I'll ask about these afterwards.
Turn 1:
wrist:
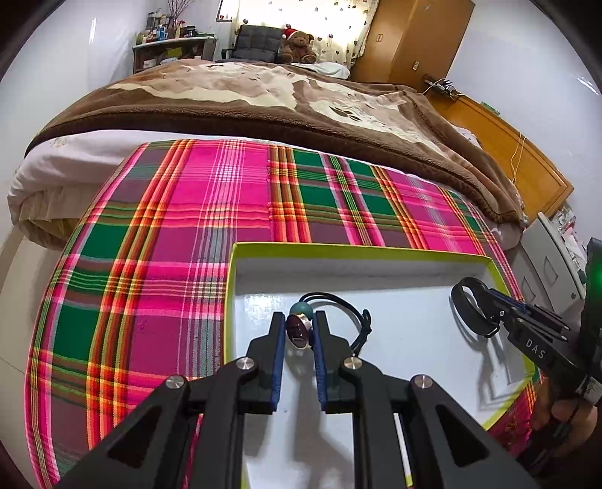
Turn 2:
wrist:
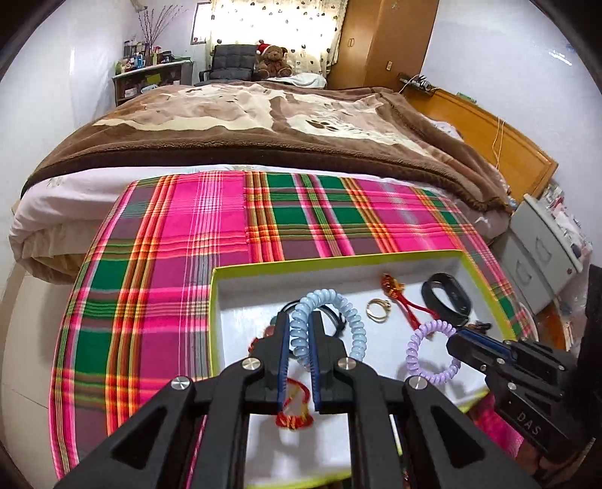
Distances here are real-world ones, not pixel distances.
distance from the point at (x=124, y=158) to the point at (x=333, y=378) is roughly 20.5 inches
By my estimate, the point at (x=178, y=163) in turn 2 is 14.9 inches from the camera.
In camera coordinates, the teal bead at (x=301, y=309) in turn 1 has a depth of 5.3 inches.
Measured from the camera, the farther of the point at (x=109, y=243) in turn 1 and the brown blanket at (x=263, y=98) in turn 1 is the brown blanket at (x=263, y=98) in turn 1.
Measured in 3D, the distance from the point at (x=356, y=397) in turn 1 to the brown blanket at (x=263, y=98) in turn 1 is 29.4 inches.
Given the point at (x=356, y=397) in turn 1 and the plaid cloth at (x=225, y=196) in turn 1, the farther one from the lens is the plaid cloth at (x=225, y=196) in turn 1.
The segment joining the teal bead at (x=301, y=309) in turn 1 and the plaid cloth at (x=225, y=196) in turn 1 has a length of 5.1 inches.
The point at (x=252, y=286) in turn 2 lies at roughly 7.1 inches from the camera.
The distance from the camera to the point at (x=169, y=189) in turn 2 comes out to 10.3 inches.
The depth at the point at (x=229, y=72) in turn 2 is 62.8 inches.
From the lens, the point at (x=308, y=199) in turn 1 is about 8.9 inches away.
